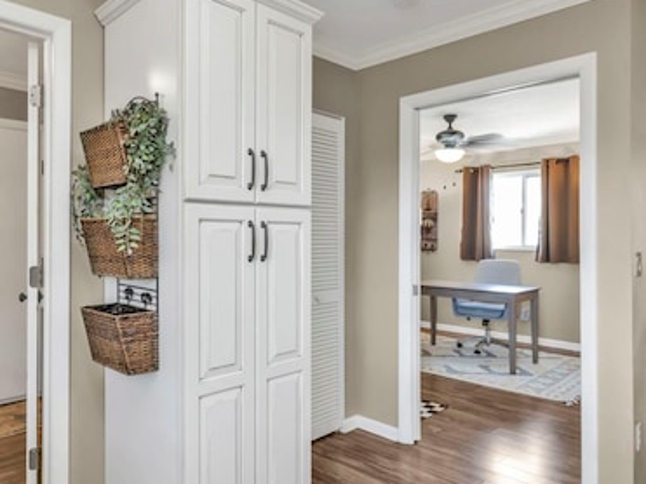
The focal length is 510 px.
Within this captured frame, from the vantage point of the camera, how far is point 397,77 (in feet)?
10.5

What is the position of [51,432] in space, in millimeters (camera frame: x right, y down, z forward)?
(-1090, 762, 1968)

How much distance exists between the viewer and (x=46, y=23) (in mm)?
1934

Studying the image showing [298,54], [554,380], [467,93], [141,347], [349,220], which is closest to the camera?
[141,347]

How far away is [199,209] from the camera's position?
5.84ft

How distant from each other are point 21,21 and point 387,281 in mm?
2376

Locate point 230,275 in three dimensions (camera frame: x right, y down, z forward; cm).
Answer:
(-35, 13, 188)

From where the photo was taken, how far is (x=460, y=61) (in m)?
2.90

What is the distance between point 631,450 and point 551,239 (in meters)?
4.16

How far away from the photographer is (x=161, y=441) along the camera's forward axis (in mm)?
1808

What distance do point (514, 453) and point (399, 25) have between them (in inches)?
102

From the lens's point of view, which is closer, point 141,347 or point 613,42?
point 141,347

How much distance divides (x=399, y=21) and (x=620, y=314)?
6.12 ft

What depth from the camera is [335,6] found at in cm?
264

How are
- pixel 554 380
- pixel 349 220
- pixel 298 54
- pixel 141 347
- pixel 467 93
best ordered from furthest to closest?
pixel 554 380 → pixel 349 220 → pixel 467 93 → pixel 298 54 → pixel 141 347

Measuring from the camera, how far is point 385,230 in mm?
3292

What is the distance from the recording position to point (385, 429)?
329 centimetres

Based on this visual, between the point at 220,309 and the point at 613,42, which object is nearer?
the point at 220,309

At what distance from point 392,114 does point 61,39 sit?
76.8 inches

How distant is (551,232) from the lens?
20.3 feet

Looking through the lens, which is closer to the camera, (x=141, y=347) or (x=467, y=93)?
(x=141, y=347)

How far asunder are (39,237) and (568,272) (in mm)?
5791

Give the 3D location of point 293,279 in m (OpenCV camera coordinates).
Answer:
(-0.13, 0.16, 2.14)
